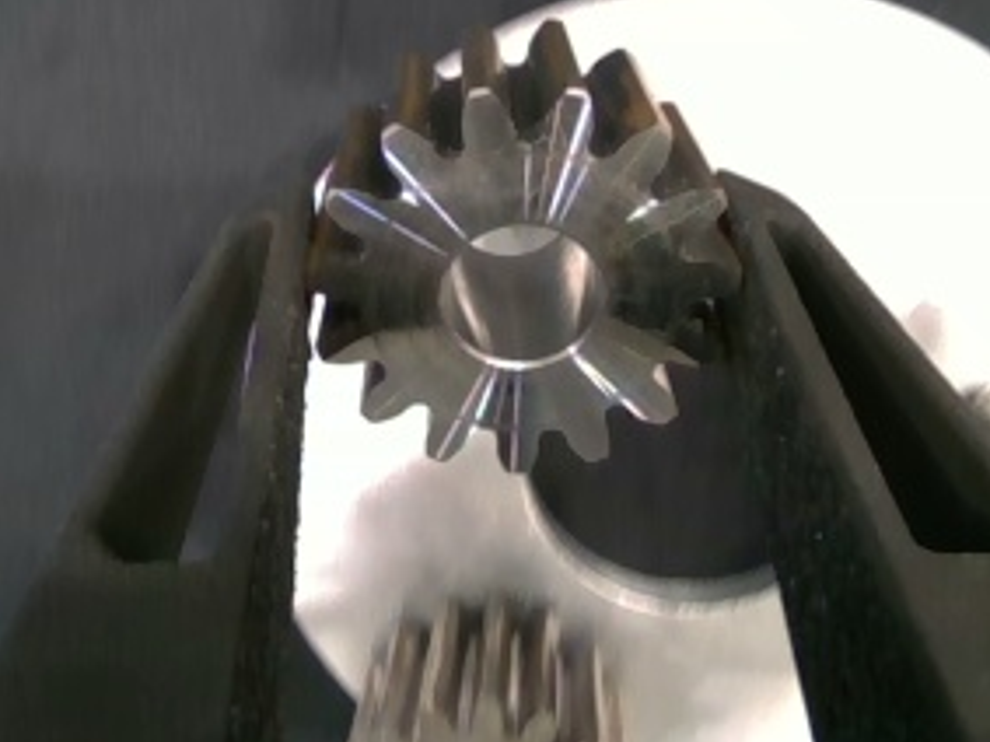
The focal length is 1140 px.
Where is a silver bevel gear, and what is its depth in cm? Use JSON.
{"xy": [484, 684], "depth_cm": 16.6}
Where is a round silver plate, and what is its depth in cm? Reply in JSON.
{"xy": [844, 103], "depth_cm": 15.6}
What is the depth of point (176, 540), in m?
0.09
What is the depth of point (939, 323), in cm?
16.3
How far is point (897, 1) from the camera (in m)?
0.16
